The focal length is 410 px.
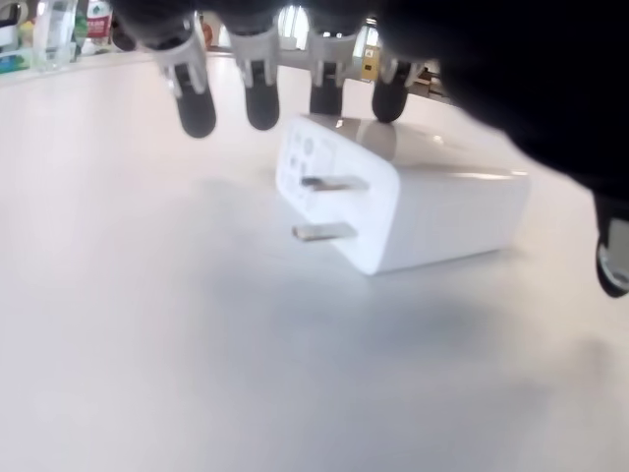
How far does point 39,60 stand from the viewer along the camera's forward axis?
38.0 cm

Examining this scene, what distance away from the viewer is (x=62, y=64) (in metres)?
0.415

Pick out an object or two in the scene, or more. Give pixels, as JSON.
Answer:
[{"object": "white charger", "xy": [403, 217]}]

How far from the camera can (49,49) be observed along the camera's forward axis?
0.384 metres

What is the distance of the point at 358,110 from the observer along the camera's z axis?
395mm
